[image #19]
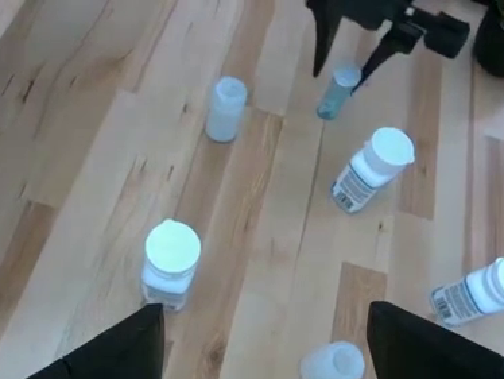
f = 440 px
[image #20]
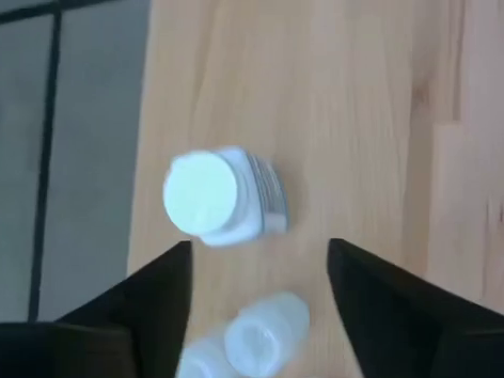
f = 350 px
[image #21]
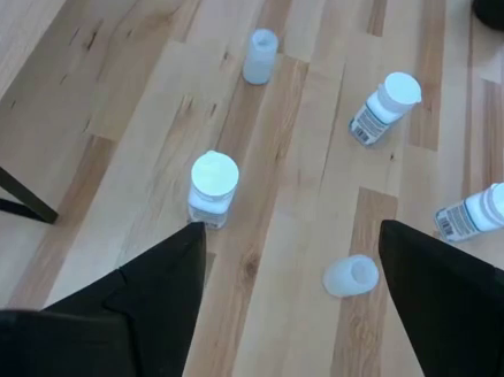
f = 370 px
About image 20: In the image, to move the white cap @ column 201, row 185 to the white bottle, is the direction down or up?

Down

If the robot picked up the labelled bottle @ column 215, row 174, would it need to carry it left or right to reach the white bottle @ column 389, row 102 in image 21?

Right

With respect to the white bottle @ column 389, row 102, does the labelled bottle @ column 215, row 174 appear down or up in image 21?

Down

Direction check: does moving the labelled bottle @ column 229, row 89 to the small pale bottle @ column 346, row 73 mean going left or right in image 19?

Right

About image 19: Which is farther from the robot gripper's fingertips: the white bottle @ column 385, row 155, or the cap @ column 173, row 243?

The white bottle

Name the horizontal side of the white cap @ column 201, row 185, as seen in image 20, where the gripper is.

Right

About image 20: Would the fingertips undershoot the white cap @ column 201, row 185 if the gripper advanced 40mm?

Yes

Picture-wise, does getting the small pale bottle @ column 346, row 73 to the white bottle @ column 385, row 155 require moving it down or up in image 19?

Down

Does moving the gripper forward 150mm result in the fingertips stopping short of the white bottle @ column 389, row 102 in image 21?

Yes

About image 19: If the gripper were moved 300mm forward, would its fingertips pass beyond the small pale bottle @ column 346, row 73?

No

